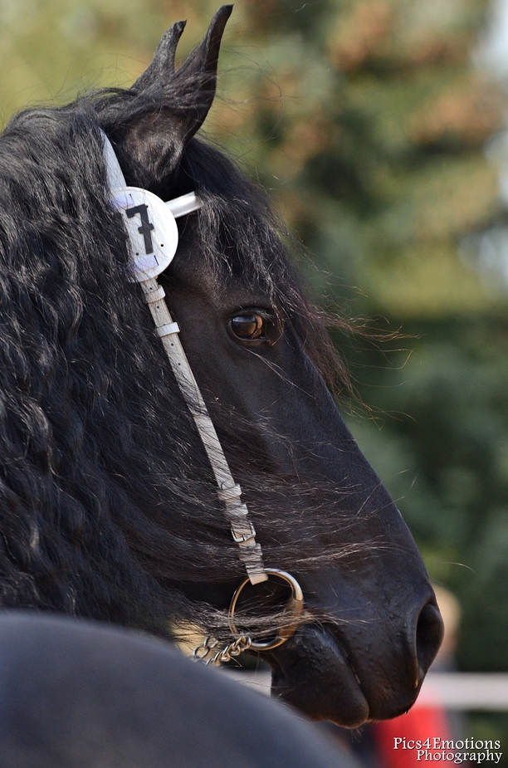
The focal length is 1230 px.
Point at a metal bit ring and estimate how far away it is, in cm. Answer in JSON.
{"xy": [290, 608], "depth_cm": 124.9}
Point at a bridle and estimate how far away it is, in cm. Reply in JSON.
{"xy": [147, 268], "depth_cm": 121.1}
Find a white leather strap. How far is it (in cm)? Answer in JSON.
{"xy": [192, 392], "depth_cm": 121.3}
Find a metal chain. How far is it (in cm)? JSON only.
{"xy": [219, 650], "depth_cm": 125.7}
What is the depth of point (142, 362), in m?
1.178
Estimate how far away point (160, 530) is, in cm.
116.4
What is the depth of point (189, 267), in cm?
124.6
